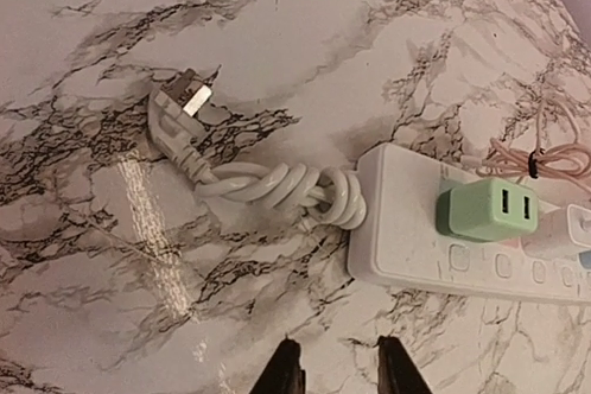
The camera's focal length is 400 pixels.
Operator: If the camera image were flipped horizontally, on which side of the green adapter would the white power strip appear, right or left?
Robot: right
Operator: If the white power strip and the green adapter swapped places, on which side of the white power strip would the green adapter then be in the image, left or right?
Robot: left
